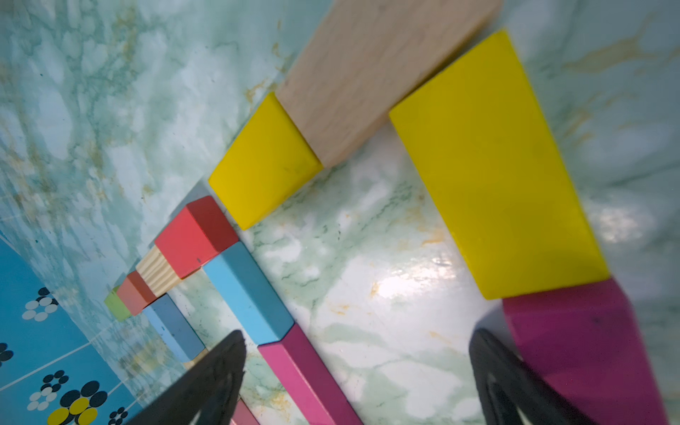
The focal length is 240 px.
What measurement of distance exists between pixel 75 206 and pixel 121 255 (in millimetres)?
66

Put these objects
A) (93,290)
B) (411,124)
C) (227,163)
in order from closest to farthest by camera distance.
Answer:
(411,124) → (227,163) → (93,290)

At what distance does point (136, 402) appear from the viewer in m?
0.56

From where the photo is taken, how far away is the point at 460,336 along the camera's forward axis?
0.326 feet

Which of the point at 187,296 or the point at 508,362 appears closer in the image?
the point at 508,362

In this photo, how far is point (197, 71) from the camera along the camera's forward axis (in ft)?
0.35

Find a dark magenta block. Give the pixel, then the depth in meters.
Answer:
[588,350], 0.062 meters

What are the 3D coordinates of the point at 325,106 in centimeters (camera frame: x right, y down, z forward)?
(-0.8, -2.9, 7.3)

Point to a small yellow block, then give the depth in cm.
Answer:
[264,162], 9.0 cm

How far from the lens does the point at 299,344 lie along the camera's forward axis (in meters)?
0.14

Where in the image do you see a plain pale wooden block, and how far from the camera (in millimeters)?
[368, 73], 65 millimeters

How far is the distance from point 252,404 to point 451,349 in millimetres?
223

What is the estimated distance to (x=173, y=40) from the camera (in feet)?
0.35

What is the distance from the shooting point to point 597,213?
65 millimetres

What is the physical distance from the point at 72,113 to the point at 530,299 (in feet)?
0.94

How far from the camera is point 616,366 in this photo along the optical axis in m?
0.06

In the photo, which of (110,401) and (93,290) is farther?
(110,401)

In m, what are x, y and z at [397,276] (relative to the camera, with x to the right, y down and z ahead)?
(0.019, 0.027, 0.102)

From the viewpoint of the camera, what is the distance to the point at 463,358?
0.338 ft

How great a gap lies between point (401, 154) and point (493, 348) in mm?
70
